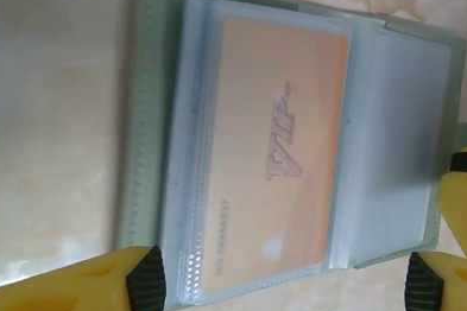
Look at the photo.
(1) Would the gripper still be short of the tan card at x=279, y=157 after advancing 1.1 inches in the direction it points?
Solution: yes
